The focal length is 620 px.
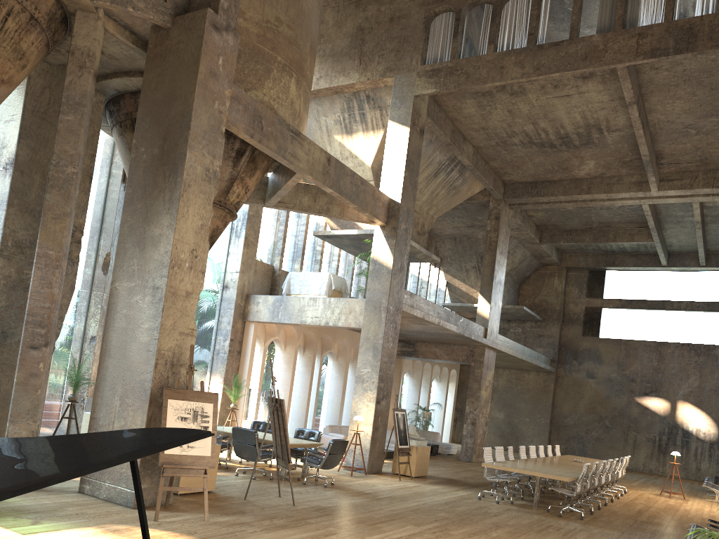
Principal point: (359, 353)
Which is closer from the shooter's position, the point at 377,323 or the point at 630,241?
the point at 377,323

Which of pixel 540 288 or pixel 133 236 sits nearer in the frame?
pixel 133 236

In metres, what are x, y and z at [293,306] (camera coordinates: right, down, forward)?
(-1.70, -1.20, 15.86)

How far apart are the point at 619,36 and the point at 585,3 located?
6.82 meters

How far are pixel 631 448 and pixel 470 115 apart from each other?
17.0m

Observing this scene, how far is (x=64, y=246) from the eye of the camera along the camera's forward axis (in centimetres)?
807

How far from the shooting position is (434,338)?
20.1 metres

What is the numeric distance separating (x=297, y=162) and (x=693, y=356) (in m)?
21.1

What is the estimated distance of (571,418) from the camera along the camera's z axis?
27807 mm

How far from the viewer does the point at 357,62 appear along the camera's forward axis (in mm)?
15270

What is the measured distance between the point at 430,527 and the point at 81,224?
7647mm

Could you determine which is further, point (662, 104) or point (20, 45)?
point (662, 104)

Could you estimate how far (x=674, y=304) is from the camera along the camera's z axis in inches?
1034

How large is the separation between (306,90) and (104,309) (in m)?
6.29

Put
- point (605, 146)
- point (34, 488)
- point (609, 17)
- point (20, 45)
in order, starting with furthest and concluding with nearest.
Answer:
point (605, 146)
point (609, 17)
point (20, 45)
point (34, 488)

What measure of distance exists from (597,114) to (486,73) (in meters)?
3.60

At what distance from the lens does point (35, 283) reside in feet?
26.1

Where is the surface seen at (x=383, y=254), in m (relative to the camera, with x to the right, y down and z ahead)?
(0.54, -2.27, 14.23)

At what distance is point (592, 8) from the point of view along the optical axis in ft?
58.4

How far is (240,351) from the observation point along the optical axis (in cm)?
1666

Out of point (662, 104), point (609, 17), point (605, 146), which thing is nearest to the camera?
point (609, 17)

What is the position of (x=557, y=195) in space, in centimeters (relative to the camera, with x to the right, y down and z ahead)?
(635, -504, 1975)

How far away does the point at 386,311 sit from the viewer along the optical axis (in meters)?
14.0
